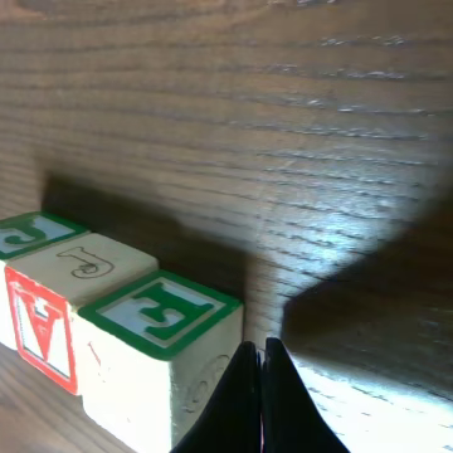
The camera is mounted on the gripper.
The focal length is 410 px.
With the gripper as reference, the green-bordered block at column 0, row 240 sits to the left.
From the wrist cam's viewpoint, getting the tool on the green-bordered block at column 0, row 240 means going up.
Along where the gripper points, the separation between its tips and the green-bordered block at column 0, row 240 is 35 mm.
